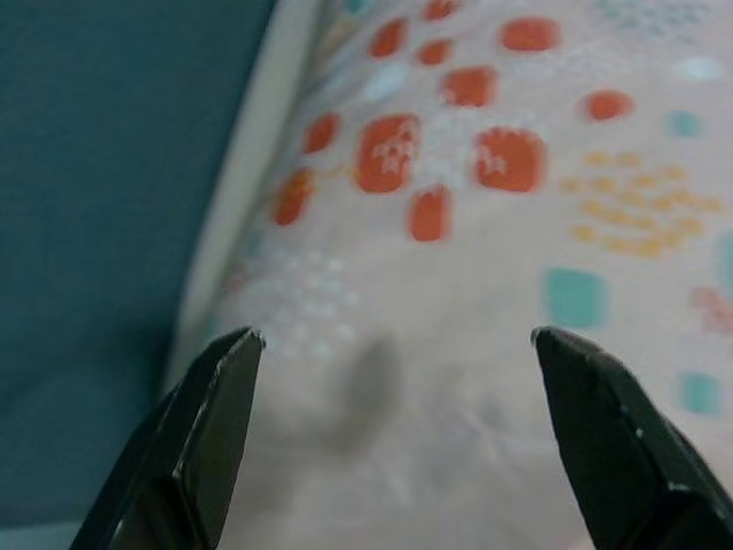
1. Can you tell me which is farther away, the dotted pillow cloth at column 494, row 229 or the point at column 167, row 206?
the point at column 167, row 206
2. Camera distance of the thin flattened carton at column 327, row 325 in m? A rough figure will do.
no thin flattened carton visible
